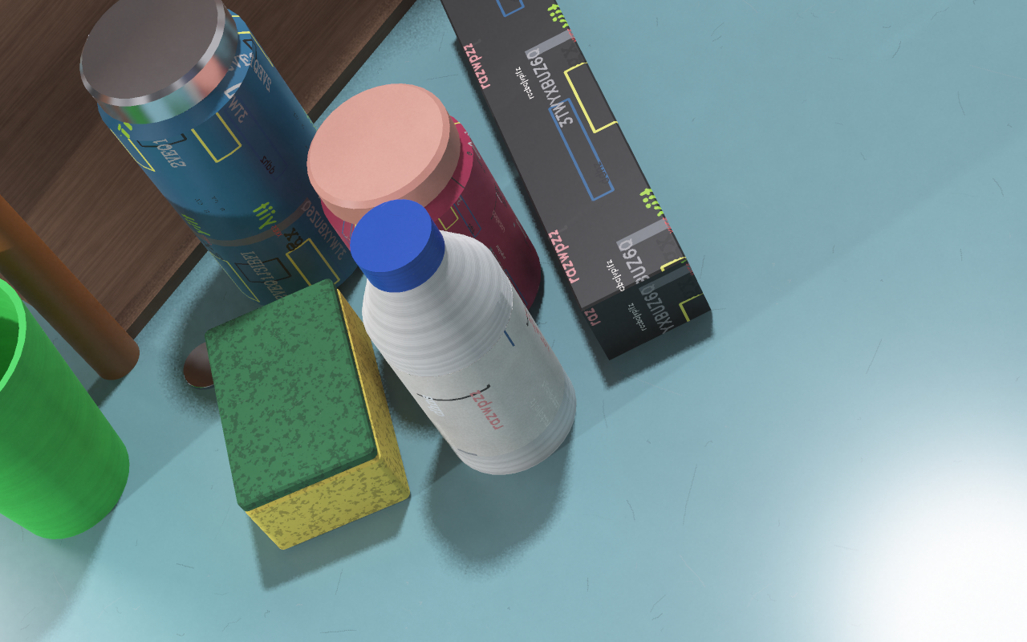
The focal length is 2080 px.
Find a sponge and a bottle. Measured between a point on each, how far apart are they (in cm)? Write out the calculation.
Sponge: at (305, 416), depth: about 79.3 cm
Bottle: at (461, 340), depth: about 72.5 cm
Gap across the image: about 6.8 cm
Depth gap = 79.3 - 72.5 = 6.8 cm
Distance = sqrt(gap across the image^2 + depth gap^2) = sqrt(6.8^2 + 6.8^2) = 9.6 cm
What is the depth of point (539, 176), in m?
0.820
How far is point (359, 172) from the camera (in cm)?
76.0
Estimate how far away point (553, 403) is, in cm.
78.1
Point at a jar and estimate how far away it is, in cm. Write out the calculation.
Location: (217, 139)
Edge pixels: (163, 195), (291, 92)
Apparent size = sqrt((291 - 163)^2 + (195 - 92)^2) = 164 px
Physical size: about 6.4 cm
Depth = focal length * physical size / apparent size = 2080 * 6.4 / 164 = 81.2 cm
